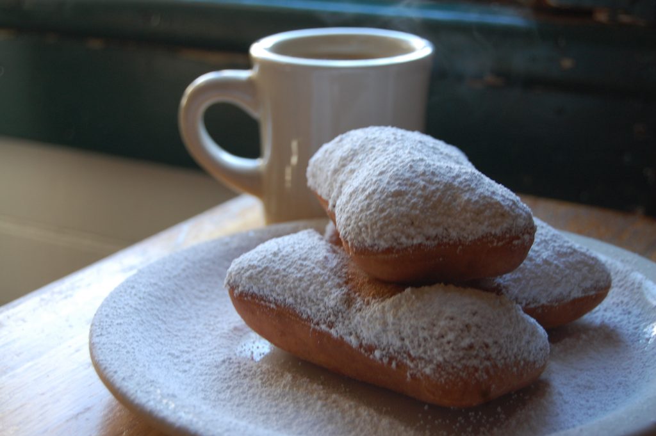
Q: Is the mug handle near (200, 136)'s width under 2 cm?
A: No
